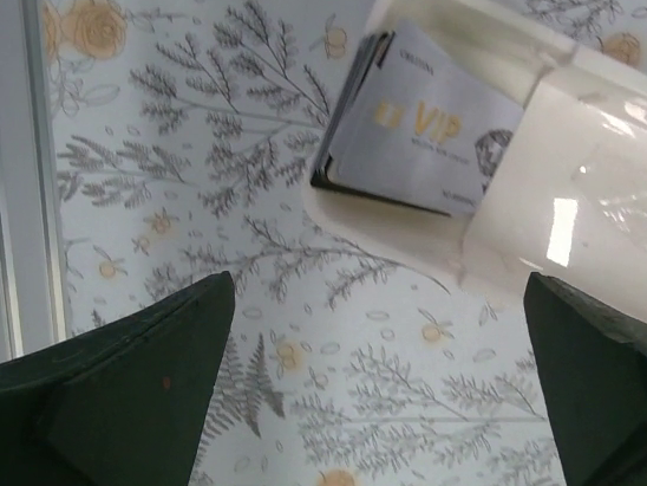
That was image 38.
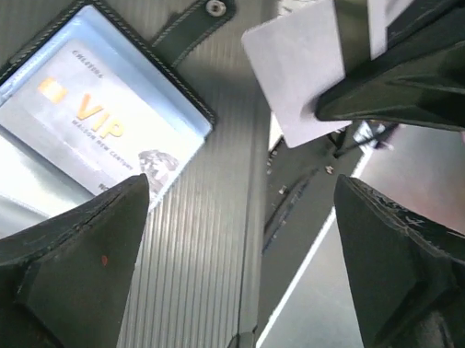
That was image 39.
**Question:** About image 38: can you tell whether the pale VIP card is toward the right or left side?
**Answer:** right

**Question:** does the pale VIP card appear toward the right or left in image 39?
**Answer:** left

